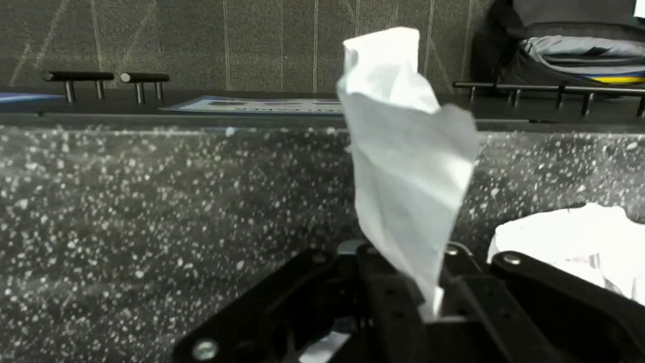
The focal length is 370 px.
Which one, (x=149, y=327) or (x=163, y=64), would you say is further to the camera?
(x=163, y=64)

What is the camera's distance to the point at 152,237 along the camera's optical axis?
17.4 cm

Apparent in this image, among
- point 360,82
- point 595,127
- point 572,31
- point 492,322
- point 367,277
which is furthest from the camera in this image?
point 572,31

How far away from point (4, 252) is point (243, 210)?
0.108m

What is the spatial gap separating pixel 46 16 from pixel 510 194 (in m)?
1.101

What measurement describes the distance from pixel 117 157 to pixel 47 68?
0.995 m

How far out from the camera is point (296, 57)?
959mm

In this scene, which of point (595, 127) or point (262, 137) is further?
point (595, 127)

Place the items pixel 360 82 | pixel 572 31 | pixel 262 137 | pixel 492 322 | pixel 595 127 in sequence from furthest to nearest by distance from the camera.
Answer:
pixel 572 31 > pixel 595 127 > pixel 262 137 > pixel 360 82 > pixel 492 322

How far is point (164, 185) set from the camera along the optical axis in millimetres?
168

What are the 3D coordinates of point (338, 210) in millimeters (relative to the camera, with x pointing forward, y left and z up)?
(181, -7, -13)

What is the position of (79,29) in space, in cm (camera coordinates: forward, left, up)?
(89.5, 59.2, 37.2)

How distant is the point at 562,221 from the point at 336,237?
118mm

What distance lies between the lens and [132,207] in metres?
0.169

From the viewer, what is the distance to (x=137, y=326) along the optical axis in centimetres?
18.7

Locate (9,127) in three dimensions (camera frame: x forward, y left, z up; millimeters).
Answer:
(154, 131, 23)

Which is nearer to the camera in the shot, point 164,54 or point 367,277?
point 367,277

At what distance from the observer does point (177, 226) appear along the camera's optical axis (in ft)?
0.570

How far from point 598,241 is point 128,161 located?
234 millimetres

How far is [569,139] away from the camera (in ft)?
0.606

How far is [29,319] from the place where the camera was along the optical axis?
0.178 metres

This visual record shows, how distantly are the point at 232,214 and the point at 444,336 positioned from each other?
0.117 meters

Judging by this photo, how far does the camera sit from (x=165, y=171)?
16.6cm
